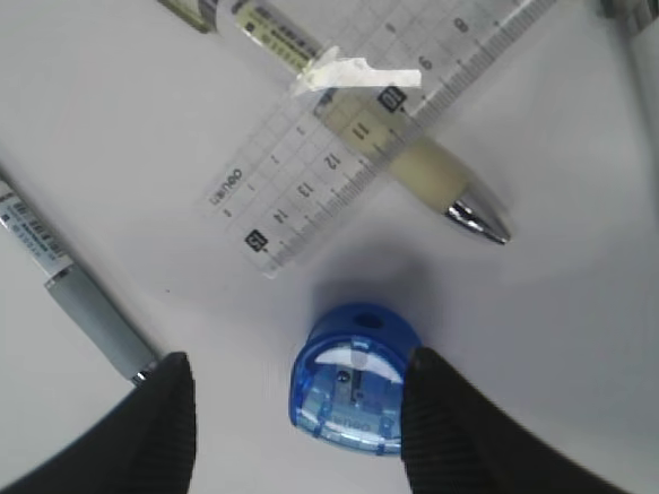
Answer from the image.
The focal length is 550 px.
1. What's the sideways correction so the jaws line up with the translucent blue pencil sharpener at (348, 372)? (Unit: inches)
0.6 in to the right
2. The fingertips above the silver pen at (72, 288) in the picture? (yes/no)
no
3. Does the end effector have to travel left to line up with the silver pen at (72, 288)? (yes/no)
yes
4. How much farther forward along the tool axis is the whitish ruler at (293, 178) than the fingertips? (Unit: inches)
1.3 in
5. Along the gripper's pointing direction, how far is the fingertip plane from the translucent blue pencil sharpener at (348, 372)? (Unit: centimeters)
2.0 cm
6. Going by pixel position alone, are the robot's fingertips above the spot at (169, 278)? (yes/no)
no
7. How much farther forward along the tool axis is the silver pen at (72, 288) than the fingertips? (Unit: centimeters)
5.7 cm
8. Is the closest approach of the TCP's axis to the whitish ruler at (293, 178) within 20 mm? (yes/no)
no
